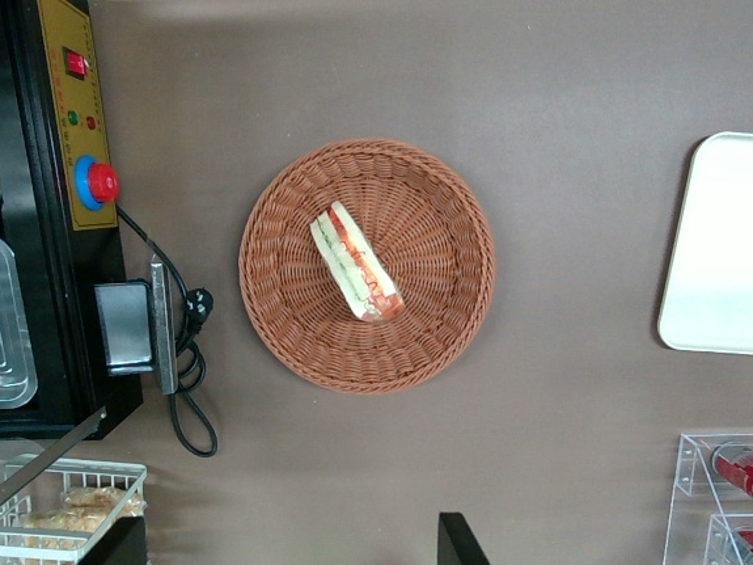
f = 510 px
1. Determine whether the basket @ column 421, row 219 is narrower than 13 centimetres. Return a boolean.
False
